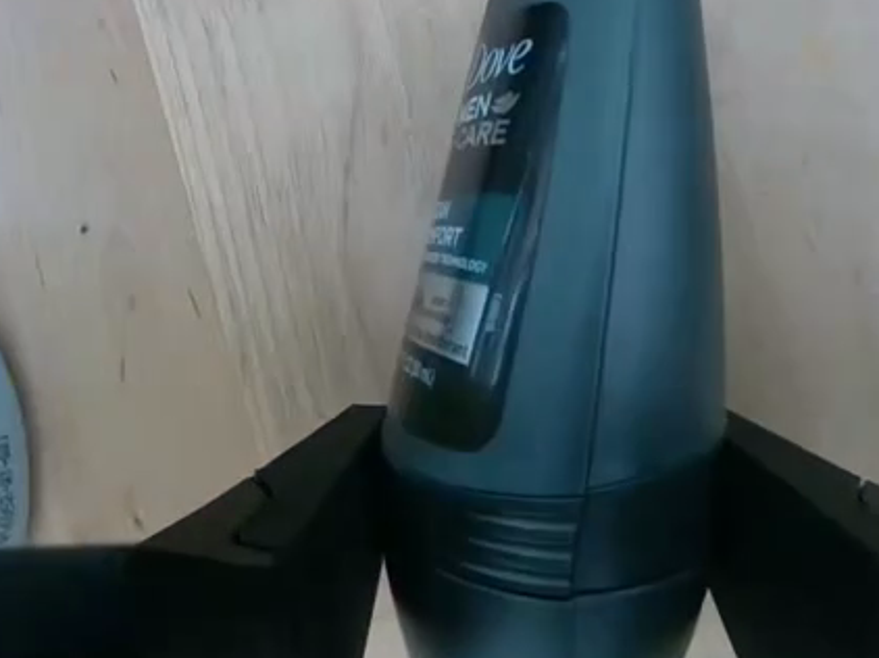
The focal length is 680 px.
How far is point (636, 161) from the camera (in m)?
0.07
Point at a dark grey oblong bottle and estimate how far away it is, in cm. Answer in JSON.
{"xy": [555, 429], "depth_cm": 7.3}
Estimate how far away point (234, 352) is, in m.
0.11
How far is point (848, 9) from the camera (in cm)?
9.3
